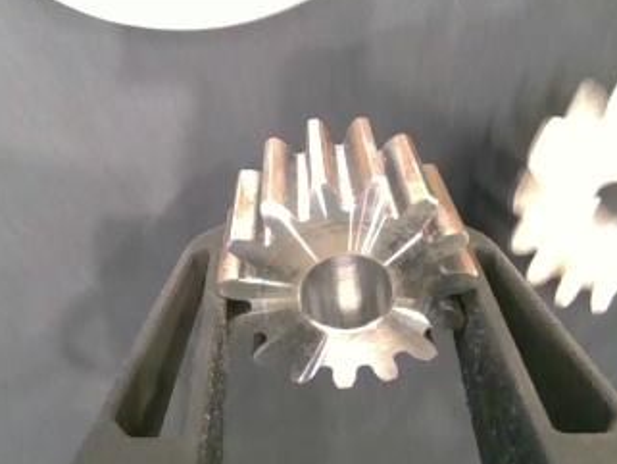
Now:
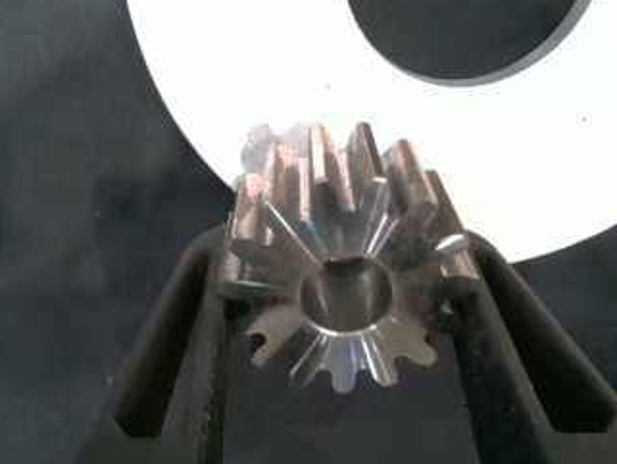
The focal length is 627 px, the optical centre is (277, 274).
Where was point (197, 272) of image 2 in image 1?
on the gripper
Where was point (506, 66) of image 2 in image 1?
out of view
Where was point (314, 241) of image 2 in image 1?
moved
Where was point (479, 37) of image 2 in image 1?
out of view
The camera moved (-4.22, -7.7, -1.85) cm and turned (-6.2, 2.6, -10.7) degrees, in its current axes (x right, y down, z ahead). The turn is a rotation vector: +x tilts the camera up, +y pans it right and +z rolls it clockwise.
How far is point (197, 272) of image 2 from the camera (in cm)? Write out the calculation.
In image 1: it moves with the camera, so can't triangulate
Depth by eye: about 10.5 cm
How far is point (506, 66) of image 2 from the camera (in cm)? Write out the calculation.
In image 1: out of view, so can't triangulate
Depth by eye: about 13.2 cm
